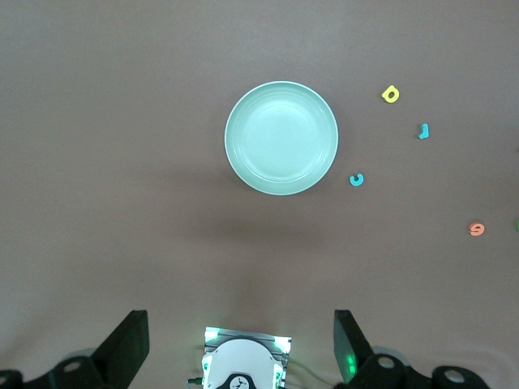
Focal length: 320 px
the green plate at [280, 138] width across = 19.8 centimeters
camera range to the green plate at [280, 138] = 56.3 centimeters
